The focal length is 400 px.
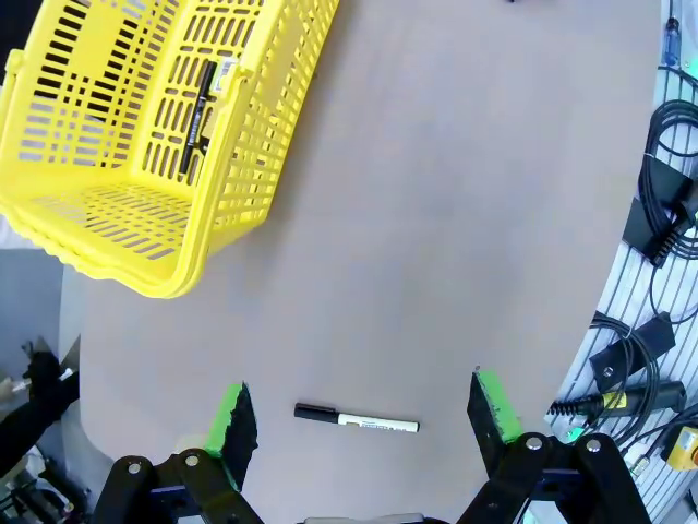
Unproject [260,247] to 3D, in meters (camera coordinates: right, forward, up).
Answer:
(-0.091, 0.403, 0.019)

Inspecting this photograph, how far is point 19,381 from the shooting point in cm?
147.6

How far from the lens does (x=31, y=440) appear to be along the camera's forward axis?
44.21 inches

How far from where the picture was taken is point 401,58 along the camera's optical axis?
1.151 feet

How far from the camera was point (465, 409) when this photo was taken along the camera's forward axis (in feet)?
1.275

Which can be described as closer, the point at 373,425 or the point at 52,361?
the point at 373,425

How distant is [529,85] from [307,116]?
0.740 ft

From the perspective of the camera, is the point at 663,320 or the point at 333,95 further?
the point at 663,320

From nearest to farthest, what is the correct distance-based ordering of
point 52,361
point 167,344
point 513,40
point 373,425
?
point 513,40 < point 373,425 < point 167,344 < point 52,361

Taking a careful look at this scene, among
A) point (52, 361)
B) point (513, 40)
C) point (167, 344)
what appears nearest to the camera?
point (513, 40)

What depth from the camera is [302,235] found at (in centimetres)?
39.3

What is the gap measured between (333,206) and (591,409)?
475 millimetres

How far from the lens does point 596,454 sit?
82mm

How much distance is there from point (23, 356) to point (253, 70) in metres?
2.528

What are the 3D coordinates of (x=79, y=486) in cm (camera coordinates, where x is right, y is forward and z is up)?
(-172.1, 181.8, -141.3)

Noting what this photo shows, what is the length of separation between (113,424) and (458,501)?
0.496 meters

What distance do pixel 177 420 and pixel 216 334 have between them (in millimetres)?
151

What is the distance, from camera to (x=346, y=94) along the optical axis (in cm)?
36.5

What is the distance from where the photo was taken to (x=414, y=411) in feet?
1.307

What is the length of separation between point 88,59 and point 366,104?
0.287m

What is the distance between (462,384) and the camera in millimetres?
386

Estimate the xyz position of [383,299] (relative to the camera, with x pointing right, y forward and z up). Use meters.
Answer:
(0.035, 0.388, -0.033)

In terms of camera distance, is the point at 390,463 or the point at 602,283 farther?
the point at 390,463
